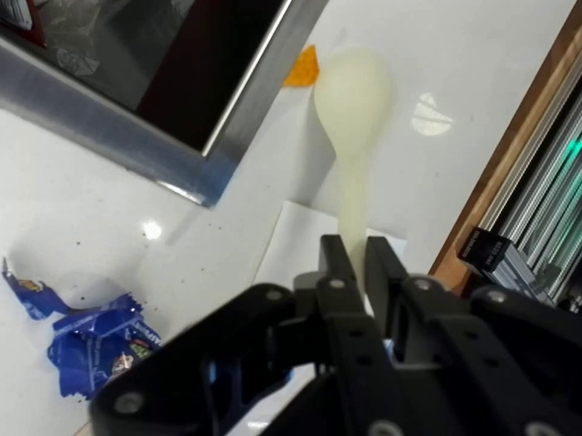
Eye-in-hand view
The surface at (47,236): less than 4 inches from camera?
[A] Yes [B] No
[B] No
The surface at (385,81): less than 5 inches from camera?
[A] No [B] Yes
[A] No
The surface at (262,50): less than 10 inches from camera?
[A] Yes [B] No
[A] Yes
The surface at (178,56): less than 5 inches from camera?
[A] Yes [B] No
[B] No
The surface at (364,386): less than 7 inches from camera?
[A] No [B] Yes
[B] Yes
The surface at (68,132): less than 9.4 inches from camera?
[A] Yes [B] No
[A] Yes
